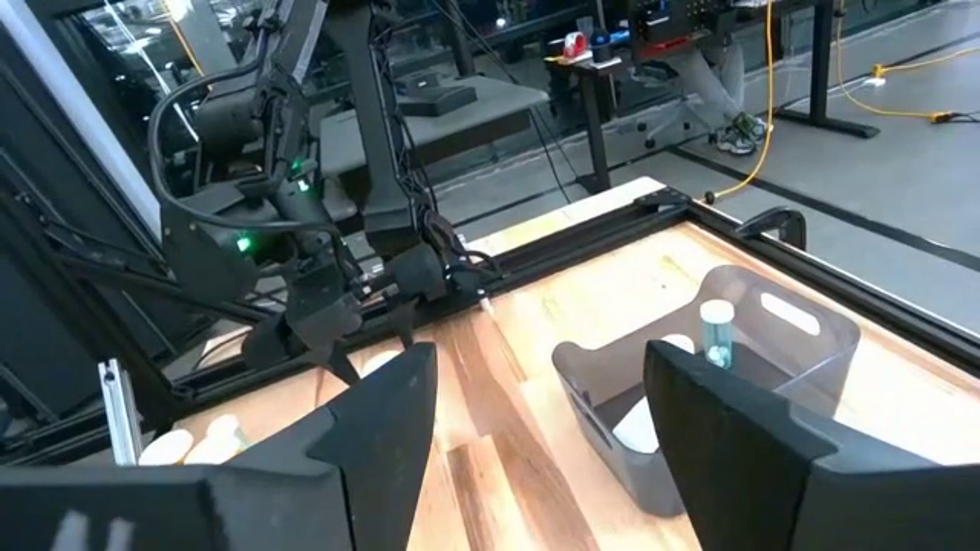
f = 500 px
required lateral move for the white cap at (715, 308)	right
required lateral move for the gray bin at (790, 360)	right
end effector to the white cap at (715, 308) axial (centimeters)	29.0
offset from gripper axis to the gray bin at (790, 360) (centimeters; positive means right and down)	(22.8, 15.5)
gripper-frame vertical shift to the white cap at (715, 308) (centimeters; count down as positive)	12.1
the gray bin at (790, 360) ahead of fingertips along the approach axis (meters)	0.263
